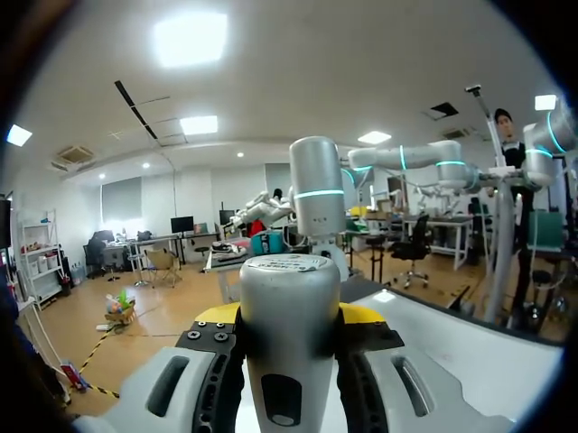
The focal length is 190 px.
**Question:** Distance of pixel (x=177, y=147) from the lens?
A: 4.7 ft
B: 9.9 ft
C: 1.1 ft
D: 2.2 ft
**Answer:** B

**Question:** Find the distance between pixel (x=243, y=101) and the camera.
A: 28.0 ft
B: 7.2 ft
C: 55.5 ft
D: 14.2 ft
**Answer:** B

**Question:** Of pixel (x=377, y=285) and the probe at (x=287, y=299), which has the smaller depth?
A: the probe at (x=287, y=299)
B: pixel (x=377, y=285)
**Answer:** A

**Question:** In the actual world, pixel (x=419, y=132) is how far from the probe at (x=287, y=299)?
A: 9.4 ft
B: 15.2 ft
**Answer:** B

